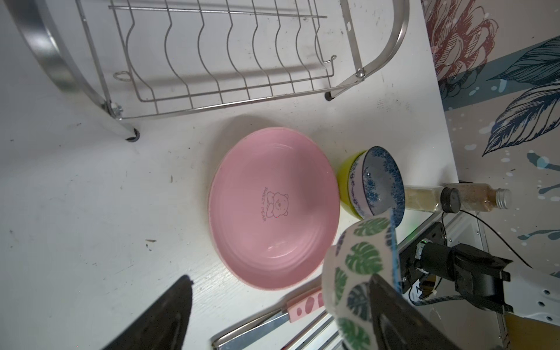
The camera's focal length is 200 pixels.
**Does the dish rack located at 277,66 lie within 50 cm of the gripper's fingertips in a direct line?**
yes

**Would the pink plate located at 273,203 be close enough for the gripper fingertips to reach if they can move at most 9 cm in a straight line?**
no

